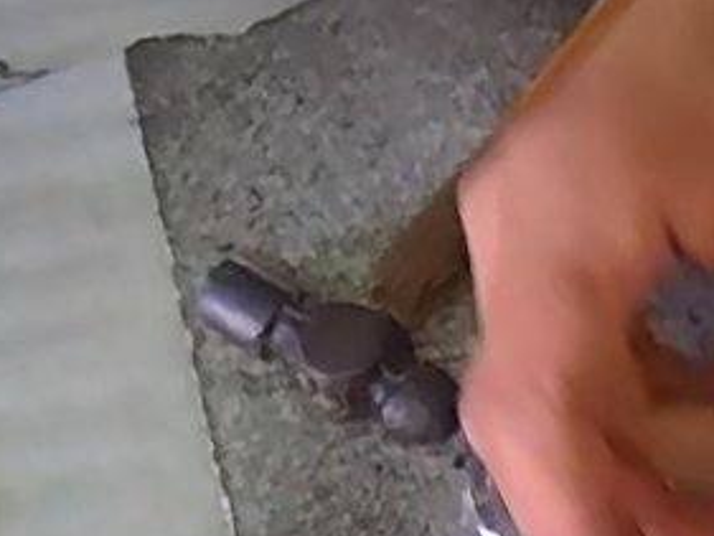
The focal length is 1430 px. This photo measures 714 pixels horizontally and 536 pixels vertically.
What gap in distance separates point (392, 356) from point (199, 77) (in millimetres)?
112

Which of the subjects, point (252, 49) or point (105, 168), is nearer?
point (252, 49)

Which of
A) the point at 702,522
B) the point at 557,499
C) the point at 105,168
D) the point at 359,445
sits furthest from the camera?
the point at 105,168

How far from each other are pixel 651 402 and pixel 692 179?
4.8 centimetres

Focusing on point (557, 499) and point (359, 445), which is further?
point (359, 445)

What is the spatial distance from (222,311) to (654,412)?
109 mm

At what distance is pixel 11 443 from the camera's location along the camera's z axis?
38.6cm

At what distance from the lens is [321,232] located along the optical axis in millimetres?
351

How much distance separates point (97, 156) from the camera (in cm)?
43.8

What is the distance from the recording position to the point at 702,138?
22.7 centimetres

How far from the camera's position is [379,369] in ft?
1.006

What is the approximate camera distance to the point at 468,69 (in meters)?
0.380

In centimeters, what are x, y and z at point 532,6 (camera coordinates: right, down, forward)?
(4.8, -7.1, 39.1)

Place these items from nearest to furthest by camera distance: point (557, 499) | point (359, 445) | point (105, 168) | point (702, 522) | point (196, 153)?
point (557, 499) → point (702, 522) → point (359, 445) → point (196, 153) → point (105, 168)

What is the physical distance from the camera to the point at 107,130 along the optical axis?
44.1 centimetres

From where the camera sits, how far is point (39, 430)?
38.8 cm

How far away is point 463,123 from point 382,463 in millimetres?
99

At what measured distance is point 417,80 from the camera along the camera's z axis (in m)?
0.378

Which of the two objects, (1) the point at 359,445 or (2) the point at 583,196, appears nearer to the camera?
(2) the point at 583,196

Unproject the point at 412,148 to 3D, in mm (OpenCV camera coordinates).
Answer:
(14, -30, 365)

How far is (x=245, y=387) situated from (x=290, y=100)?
86 millimetres

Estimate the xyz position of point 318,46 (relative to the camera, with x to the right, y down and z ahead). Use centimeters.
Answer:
(-1.0, -5.9, 38.4)

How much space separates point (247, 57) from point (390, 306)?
3.78 inches
